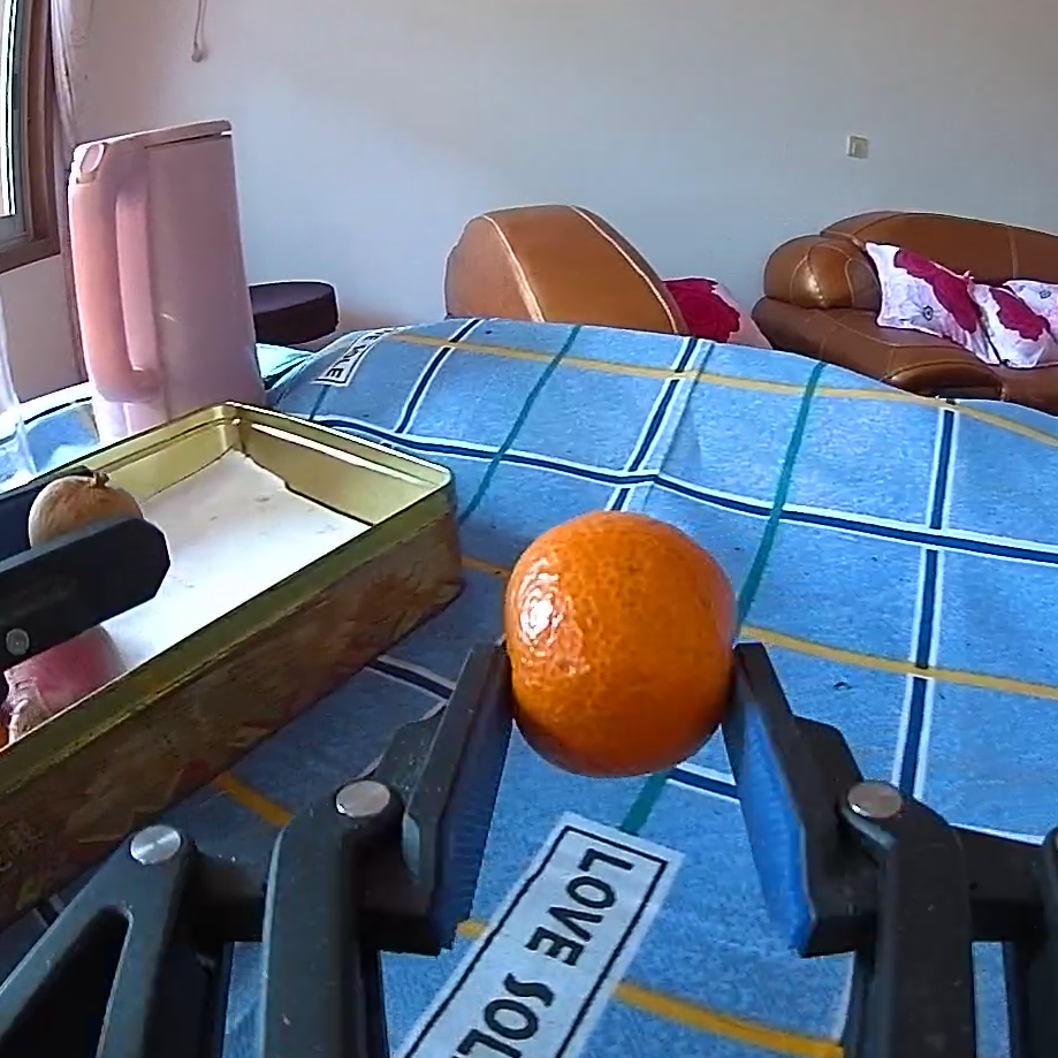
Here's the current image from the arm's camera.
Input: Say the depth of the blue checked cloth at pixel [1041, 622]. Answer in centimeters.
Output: 26.3cm
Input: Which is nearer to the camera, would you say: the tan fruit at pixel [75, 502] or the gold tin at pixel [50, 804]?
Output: The tan fruit
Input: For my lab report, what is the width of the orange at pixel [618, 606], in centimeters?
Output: 3.5cm
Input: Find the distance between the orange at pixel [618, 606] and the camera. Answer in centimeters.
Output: 10.5cm
